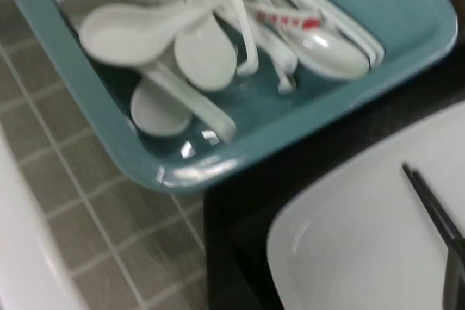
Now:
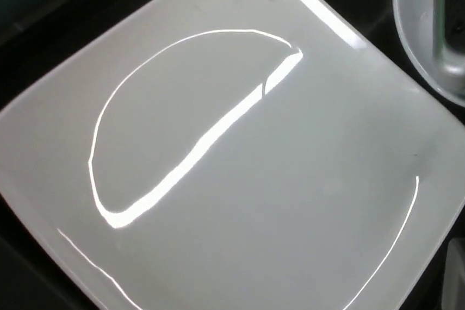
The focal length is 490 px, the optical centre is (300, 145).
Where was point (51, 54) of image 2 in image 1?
[316, 155]
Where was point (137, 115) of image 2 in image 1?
[380, 230]
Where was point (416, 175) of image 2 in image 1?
out of view
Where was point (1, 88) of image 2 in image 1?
[276, 180]
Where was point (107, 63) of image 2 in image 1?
[365, 177]
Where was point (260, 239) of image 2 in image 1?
out of view
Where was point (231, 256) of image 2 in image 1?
out of view
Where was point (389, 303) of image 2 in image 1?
out of view
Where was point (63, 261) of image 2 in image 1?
out of view
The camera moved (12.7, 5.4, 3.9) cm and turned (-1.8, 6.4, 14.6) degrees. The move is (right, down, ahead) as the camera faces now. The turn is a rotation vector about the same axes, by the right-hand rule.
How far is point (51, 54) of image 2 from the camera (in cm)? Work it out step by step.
In image 1: (316, 155)
Lens distortion: small
Corrected for the turn = (316, 155) rotated by (1.8, -6.4, -14.6) degrees = (262, 142)
Shift in x = 262 - 51 = 211 px
Pixels from centre = 262 - 300 = -38 px
Depth = (focal length * move right - pixels from centre * move ahead) / shift = (490 * 12.7 - (-38) * 3.9) / 211 = (6223 - (-148.2)) / 211 = 6371.2 / 211 = 30.2 cm
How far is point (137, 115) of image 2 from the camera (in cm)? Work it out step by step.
In image 1: (380, 230)
Lens distortion: small
Corrected for the turn = (380, 230) rotated by (1.8, -6.4, -14.6) degrees = (341, 198)
Shift in x = 341 - 137 = 204 px
Pixels from centre = 341 - 300 = 41 px
Depth = (focal length * move right - pixels from centre * move ahead) / shift = (490 * 12.7 - 41 * 3.9) / 204 = (6223 - 159.9) / 204 = 6063.1 / 204 = 29.7 cm
